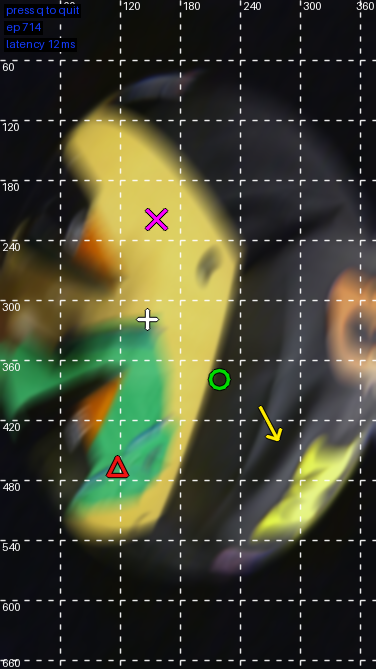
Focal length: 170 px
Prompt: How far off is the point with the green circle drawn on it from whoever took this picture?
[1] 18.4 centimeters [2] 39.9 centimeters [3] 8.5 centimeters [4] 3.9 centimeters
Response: [2]

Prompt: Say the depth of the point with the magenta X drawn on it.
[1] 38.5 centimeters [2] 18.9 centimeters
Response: [2]

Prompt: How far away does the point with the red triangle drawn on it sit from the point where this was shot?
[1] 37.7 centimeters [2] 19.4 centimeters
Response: [2]

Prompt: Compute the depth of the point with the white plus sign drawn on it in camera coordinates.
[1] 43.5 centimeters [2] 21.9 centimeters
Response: [2]

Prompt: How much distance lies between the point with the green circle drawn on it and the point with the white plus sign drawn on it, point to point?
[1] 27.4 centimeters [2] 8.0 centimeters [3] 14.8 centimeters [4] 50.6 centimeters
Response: [1]

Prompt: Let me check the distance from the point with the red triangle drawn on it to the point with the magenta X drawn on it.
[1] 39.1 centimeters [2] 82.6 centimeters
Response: [1]

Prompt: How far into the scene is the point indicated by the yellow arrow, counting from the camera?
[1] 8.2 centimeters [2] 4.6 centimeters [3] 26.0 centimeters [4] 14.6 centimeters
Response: [3]

